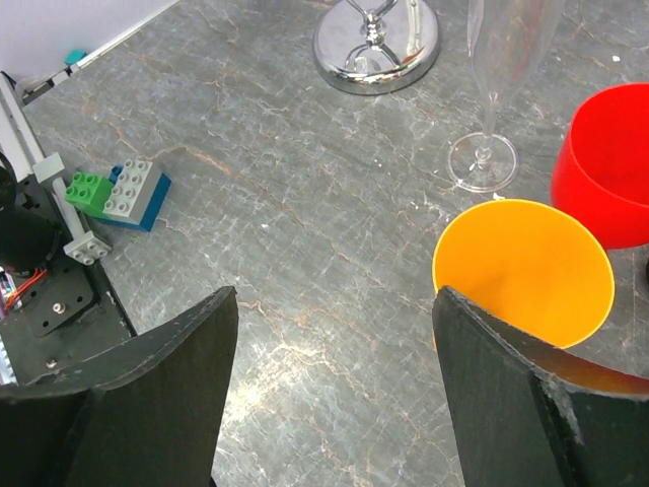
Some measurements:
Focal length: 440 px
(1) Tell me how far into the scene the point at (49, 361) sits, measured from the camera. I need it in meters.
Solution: ~0.424 meters
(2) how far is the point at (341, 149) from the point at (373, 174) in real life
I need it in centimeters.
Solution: ~4.7 centimeters
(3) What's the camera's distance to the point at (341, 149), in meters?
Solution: ~0.461 meters
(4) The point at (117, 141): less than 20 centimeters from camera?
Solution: Nope
